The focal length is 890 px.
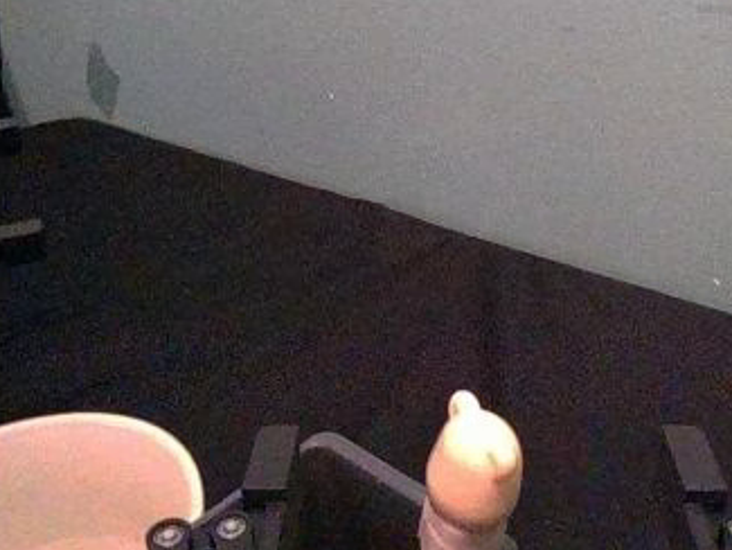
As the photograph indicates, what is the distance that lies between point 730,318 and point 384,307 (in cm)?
18.7

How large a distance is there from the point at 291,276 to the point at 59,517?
23.9 cm

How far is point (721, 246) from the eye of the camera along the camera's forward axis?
0.442 m

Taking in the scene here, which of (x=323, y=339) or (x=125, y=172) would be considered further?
(x=125, y=172)

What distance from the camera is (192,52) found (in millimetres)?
716

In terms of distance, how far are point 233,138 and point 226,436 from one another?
14.00 inches

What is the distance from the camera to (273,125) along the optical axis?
0.681m

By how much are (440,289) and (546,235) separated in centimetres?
7.4

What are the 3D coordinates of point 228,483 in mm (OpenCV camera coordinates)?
(-58, 88, 399)

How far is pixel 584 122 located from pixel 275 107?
27.6 centimetres

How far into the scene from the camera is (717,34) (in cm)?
39.1

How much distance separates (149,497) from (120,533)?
0.084 feet

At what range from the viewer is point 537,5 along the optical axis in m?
0.455

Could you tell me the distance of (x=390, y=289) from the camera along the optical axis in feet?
1.707

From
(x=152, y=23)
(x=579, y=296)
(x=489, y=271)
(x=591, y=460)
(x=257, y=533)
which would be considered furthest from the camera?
(x=152, y=23)

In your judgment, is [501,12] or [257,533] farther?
[501,12]

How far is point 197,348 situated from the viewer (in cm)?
50.2

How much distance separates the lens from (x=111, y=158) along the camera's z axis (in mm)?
781

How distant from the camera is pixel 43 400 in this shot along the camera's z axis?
0.481 meters

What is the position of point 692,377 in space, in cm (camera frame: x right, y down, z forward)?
(15.3, 4.8, 41.1)

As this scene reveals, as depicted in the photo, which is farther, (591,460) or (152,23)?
(152,23)

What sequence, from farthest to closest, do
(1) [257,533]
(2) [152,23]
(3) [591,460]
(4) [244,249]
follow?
1. (2) [152,23]
2. (4) [244,249]
3. (3) [591,460]
4. (1) [257,533]

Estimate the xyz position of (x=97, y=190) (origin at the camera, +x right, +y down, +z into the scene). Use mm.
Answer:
(-213, -69, 727)
